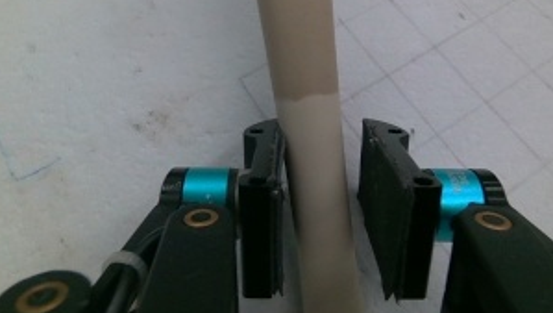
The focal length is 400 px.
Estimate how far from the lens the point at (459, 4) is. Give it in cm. 13.4
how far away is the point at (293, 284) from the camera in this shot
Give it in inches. 3.7
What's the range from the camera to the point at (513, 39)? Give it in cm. 12.8
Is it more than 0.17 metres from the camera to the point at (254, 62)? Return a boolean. False
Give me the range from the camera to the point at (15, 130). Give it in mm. 123
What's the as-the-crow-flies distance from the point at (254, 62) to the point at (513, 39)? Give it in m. 0.085
